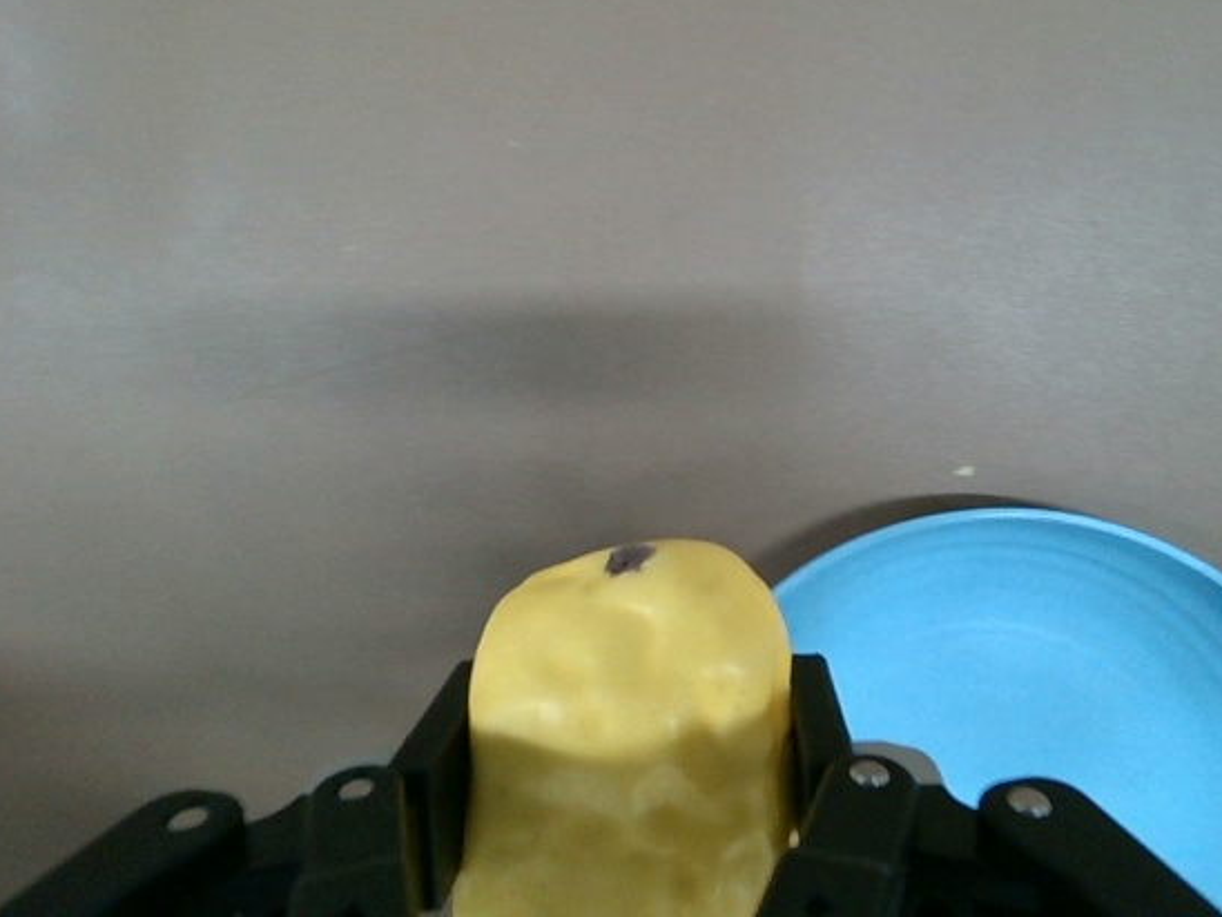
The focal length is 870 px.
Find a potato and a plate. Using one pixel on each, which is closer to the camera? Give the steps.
Potato: pixel (629, 728), depth ≈ 12.3 cm
Plate: pixel (1071, 703), depth ≈ 25.6 cm
Depths: 12.3 < 25.6
Closer: potato
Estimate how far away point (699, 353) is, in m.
0.271
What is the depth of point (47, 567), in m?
0.310
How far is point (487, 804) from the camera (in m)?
0.129
